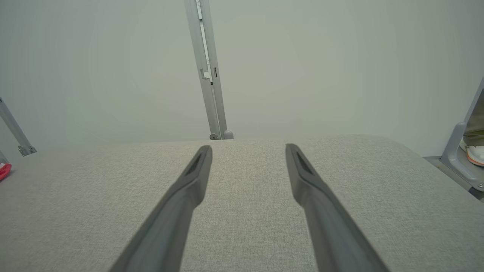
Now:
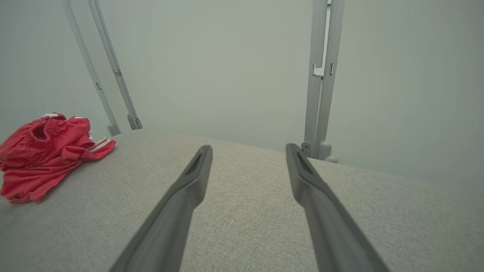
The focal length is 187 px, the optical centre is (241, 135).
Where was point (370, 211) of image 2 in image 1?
[232, 157]
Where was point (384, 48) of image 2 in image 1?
[246, 53]
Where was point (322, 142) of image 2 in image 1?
[225, 132]
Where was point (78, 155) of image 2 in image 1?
out of view
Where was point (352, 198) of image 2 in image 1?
[223, 153]
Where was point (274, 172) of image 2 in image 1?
[171, 152]
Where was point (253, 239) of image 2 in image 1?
[150, 192]
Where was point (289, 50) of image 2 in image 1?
[179, 59]
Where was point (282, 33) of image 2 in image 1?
[170, 46]
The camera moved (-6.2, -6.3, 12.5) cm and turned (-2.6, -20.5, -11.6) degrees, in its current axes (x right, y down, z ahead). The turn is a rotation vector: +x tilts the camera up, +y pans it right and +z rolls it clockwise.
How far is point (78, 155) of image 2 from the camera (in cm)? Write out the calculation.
Match in image 1: out of view, so can't triangulate
Estimated depth ≈ 38.3 cm
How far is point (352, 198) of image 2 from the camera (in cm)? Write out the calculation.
Match in image 1: (223, 153)
Lens distortion: small
Without the rotation = (223, 153) rotated by (2.6, 20.5, 11.6) degrees = (288, 148)
Shift in x = 288 - 352 = -64 px
Pixels from centre = 288 - 241 = 47 px
Depth = (focal length · move right - pixels from centre · move ahead) / shift = (187 · (-6.2) - 47 · 12.5) / (-64) = (-1159.4 - 587.5) / (-64) = -1746.9 / (-64) = 27.3 cm
